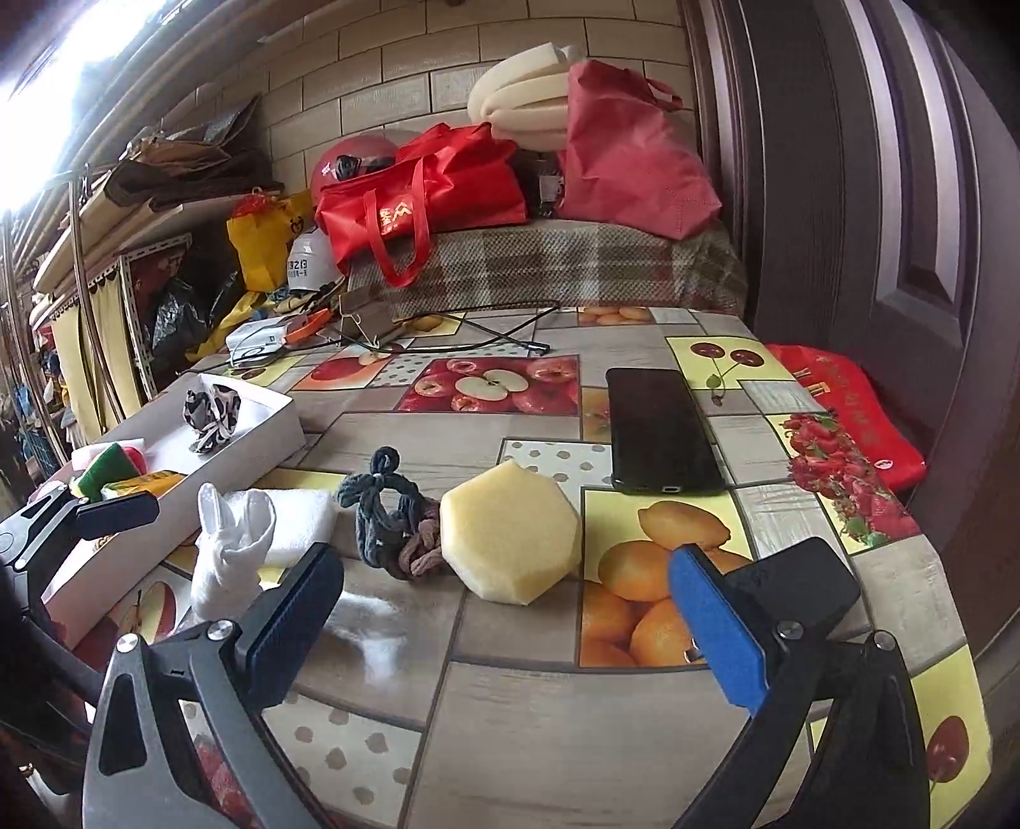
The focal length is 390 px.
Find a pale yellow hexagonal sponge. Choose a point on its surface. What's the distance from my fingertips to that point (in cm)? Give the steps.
Where the fingertips would meet: at (508, 541), depth ~ 12.9 cm
Pale yellow hexagonal sponge: at (508, 525), depth ~ 16.7 cm
Ahead = object depth - fingertip depth = 16.7 - 12.9 = 3.8 cm
Right of the fingertips ~ 0.0 cm
Down from the fingertips ~ 0.3 cm
Distance = sqrt(ahead**2 + right**2 + down**2) = sqrt(3.8**2 + 0.0**2 + 0.3**2) = 3.8 cm
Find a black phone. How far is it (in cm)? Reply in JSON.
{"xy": [660, 441], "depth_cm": 26.1}
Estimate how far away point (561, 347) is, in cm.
43.1
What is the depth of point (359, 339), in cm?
52.7
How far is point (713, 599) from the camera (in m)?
0.080
